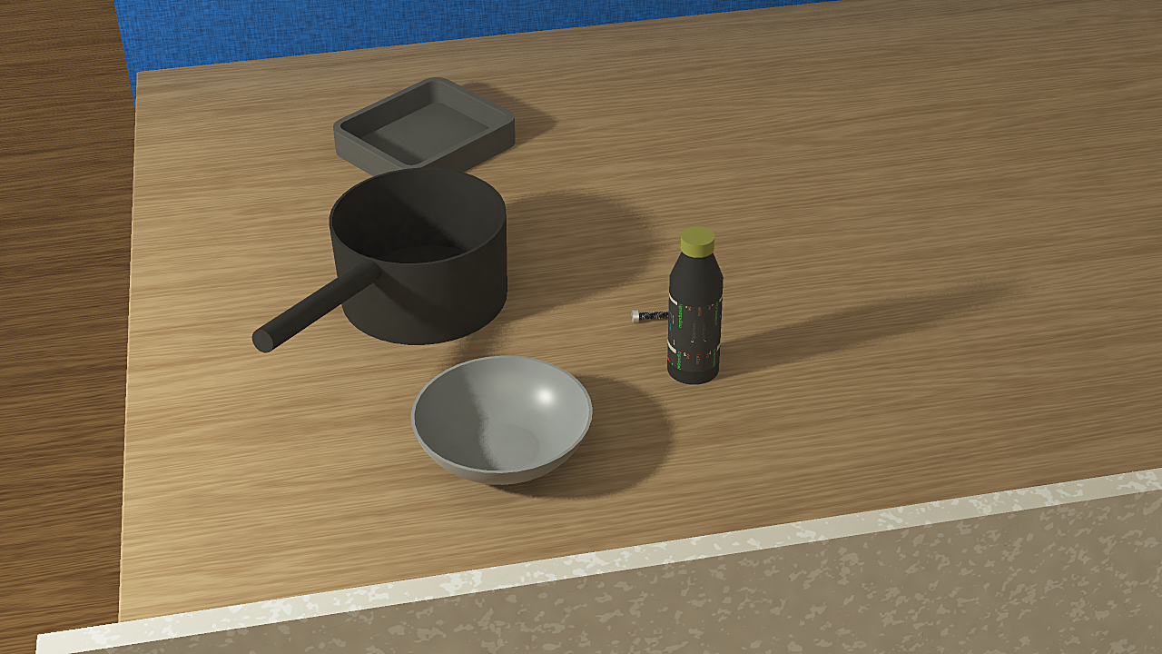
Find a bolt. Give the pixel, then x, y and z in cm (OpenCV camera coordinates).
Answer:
(647,315), at (6.5, -1.1, 161.4)

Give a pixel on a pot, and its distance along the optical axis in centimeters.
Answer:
(409,233), 170.9 centimeters

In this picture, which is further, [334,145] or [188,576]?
[334,145]

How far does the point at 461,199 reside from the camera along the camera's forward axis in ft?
5.506

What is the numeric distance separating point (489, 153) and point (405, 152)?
96 mm

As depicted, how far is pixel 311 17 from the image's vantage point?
6.679ft

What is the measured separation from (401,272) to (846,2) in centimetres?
88.3

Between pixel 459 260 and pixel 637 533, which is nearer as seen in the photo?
pixel 637 533

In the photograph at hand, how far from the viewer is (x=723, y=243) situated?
1.724 metres

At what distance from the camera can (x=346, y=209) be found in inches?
64.54

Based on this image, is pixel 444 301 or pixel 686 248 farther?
pixel 444 301

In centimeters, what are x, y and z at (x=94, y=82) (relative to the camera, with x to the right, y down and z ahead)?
(-114.0, -57.4, 391.3)

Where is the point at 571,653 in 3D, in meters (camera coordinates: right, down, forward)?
(-0.006, 0.219, 1.121)

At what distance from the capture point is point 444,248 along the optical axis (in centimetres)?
171.7

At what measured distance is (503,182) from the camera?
182.4cm

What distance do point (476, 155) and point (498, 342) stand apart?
1.063 feet

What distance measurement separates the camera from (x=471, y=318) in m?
1.597

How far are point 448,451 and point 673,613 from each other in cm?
39.4

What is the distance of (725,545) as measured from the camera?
43.28 inches
